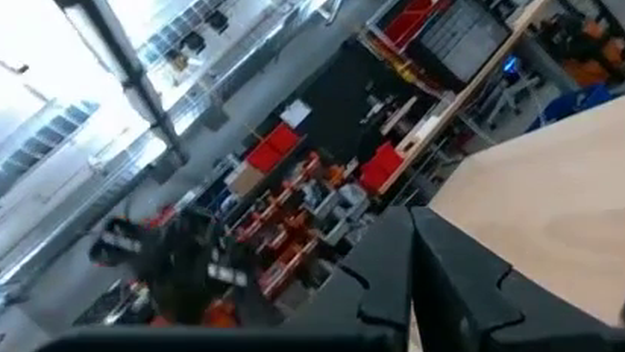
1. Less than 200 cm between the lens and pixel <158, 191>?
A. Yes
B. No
B
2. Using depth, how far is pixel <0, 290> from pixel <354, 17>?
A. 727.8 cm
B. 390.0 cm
B
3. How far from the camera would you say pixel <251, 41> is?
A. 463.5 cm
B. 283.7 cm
A
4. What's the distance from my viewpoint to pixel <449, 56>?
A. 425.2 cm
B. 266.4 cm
B
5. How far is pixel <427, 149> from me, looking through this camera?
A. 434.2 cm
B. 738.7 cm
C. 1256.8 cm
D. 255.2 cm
D
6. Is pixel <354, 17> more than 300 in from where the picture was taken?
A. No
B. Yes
A
